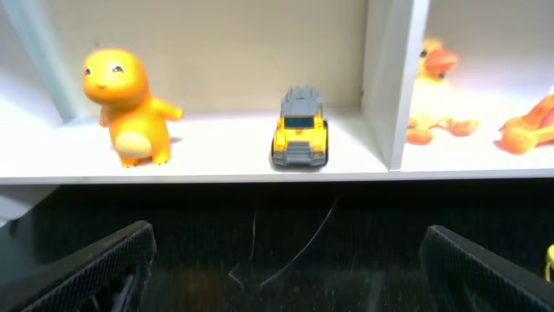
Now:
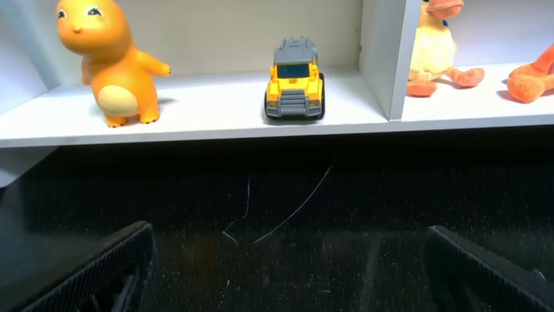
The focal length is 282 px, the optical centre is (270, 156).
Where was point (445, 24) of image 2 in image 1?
[442, 77]
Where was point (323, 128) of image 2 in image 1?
[326, 175]
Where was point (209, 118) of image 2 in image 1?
[218, 161]
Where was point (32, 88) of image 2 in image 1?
[49, 123]
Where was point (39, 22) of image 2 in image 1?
[60, 61]
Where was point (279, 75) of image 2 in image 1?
[285, 126]
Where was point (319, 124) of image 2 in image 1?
[323, 171]
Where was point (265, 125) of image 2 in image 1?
[272, 171]
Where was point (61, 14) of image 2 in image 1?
[87, 71]
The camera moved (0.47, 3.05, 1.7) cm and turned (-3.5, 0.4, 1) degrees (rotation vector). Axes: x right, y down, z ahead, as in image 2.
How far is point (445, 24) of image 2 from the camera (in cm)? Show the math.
In image 1: (442, 77)
Lens distortion: small
Without the rotation = (442, 77) rotated by (3.5, -0.4, -1) degrees = (441, 55)
Shift in y = 55 - 24 = 31 px
Pixels from centre = 55 - 156 = -101 px
Depth = (focal length × move down - pixels from centre × move ahead) / shift = (282 × 3.05 - (-101) × 1.7) / 31 = (860.1 - (-171.7)) / 31 = 1031.8 / 31 = 33.3 cm
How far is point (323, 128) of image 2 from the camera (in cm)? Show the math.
In image 1: (326, 175)
Lens distortion: small
Without the rotation = (326, 175) rotated by (3.5, -0.4, -1) degrees = (324, 157)
Shift in y = 157 - 128 = 29 px
Pixels from centre = 157 - 156 = 1 px
Depth = (focal length × move down - pixels from centre × move ahead) / shift = (282 × 3.05 - 1 × 1.7) / 29 = (860.1 - 1.7) / 29 = 858.4 / 29 = 29.6 cm
